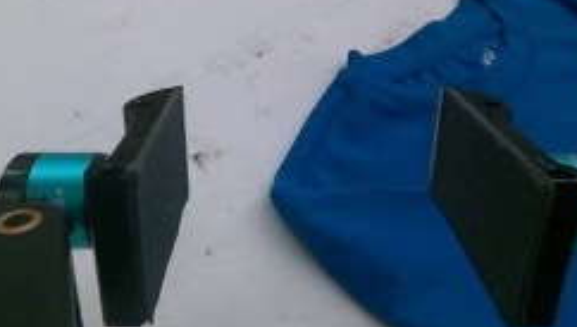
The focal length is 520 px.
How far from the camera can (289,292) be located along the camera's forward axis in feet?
0.610

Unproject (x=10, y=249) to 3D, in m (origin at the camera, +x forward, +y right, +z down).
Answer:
(0.061, -0.033, 0.010)

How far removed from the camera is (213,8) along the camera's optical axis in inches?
11.26

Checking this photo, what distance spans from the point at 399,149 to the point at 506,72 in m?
0.090

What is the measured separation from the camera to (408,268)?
0.193m

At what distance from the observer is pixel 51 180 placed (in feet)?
0.249

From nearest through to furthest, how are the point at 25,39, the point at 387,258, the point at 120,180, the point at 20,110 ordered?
the point at 120,180 → the point at 387,258 → the point at 20,110 → the point at 25,39

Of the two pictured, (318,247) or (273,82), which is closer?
(318,247)

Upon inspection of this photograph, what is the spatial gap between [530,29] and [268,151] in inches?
7.38

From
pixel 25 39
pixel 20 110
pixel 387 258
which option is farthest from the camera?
pixel 25 39

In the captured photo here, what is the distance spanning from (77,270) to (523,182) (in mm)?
151

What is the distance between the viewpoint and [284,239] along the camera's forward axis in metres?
0.200

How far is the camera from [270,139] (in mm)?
230

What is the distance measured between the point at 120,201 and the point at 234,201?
135mm

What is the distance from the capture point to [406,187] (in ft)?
0.709

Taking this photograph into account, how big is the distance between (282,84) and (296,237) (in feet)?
0.281

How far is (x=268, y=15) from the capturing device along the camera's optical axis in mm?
289

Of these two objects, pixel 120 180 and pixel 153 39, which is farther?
pixel 153 39

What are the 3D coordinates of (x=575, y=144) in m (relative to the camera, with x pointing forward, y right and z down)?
(0.253, 0.137, -0.009)

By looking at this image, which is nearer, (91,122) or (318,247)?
(318,247)

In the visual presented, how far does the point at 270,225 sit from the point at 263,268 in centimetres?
1.8

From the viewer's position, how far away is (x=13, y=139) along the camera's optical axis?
0.209 metres

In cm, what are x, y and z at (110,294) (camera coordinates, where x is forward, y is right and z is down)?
(7.6, -2.6, 1.9)
